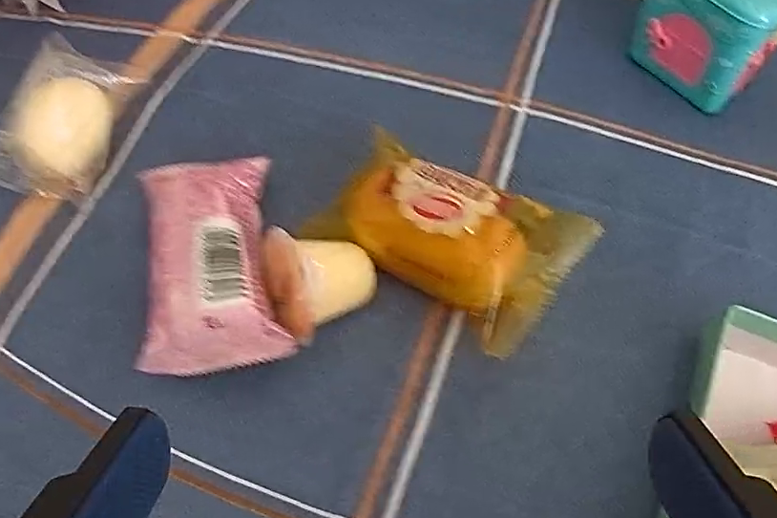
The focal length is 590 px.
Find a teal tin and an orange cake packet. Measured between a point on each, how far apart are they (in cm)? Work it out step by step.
Teal tin: pixel (718, 4), depth ≈ 26.5 cm
Orange cake packet: pixel (494, 253), depth ≈ 21.9 cm
Gap in the image plane ≈ 19.1 cm
Depth gap = 26.5 - 21.9 = 4.6 cm
Straight-line distance = √(gap in the image plane² + depth gap²) = √(19.1² + 4.6²) = 19.6 cm
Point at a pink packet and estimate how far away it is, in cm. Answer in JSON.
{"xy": [208, 306], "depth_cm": 21.8}
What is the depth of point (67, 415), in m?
0.222
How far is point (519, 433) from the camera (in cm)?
22.4
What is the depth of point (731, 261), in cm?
26.4
